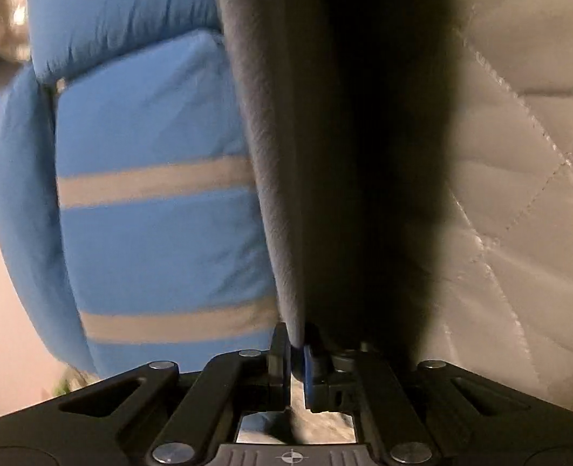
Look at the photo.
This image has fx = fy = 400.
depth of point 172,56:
49.0 cm.
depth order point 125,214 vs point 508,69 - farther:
Point 125,214.
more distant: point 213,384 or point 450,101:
Point 450,101.
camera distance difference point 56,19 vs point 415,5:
36.3 cm.
